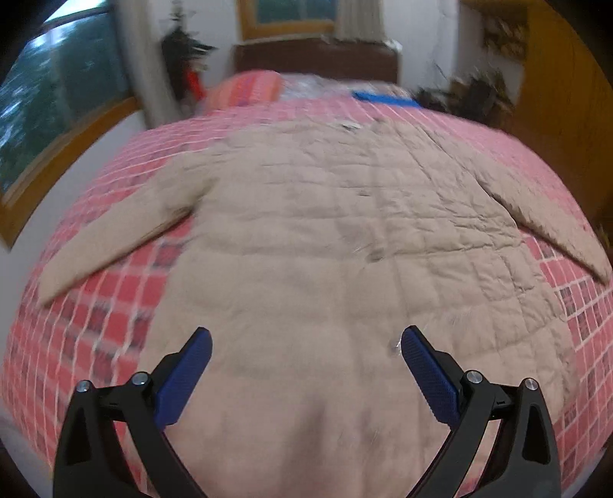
[request] What's the camera depth reading for the point at (467,344) (centimeters)? Answer in a sentence.
[reply] Looking through the camera, the point at (467,344) is about 15.4 cm away.
[request] Which has the larger distance to the camera, the pink checked bed at (115,307) or the point at (293,364)? Answer in a sentence.
[reply] Of the pink checked bed at (115,307) and the point at (293,364), the camera is farther from the pink checked bed at (115,307).
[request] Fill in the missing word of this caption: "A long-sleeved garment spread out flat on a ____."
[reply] Bed
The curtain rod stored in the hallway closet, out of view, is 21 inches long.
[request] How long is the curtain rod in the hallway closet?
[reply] 21 inches
[request] which of the point at (204,430) and the point at (470,347) does the camera see from farther away
Answer in a sentence.
[reply] Given the point at (204,430) and the point at (470,347), the farther one from the lens is the point at (470,347).
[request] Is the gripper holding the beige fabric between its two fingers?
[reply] No, its fingers are open and empty.
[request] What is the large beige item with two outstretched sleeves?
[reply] It is a long-sleeved top, laid out flat.
